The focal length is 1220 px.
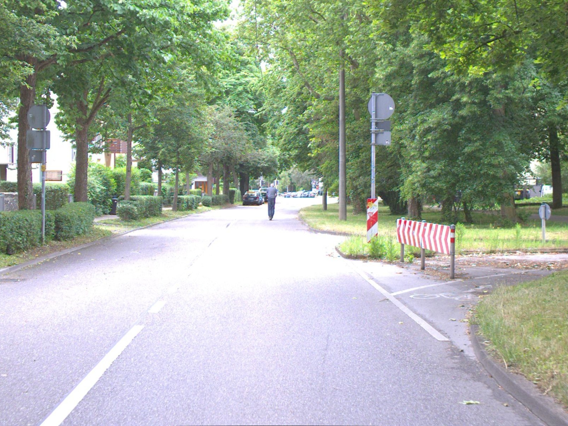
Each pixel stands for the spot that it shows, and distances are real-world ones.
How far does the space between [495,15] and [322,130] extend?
45.2 meters

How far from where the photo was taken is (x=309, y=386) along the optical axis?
960 centimetres

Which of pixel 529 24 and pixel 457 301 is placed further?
pixel 529 24

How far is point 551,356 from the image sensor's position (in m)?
9.91

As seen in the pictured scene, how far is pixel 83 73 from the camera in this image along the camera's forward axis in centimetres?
3220

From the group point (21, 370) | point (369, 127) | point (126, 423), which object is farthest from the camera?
point (369, 127)

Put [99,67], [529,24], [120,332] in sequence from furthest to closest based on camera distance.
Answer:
1. [99,67]
2. [529,24]
3. [120,332]

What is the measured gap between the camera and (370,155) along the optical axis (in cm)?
6408

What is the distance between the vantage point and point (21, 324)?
45.0 feet

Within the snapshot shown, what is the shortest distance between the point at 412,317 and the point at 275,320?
1.72 meters

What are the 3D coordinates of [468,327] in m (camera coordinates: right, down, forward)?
(2.11, 1.30, 13.95)

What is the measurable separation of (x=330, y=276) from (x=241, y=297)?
4.84m

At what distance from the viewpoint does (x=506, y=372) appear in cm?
991

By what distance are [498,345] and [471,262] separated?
14.7 meters

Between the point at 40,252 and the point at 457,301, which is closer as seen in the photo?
the point at 457,301

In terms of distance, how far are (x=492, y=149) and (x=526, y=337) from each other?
30.7 metres

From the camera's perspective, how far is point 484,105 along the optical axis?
40.2 m

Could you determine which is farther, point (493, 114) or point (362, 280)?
point (493, 114)

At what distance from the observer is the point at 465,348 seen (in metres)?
12.0

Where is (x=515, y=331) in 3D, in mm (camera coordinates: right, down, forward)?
(2118, 1074, 11169)

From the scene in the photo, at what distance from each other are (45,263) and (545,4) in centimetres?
1109

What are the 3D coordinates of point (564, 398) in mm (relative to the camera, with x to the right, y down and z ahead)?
(1921, 1261, 8340)

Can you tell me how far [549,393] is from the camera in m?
8.75
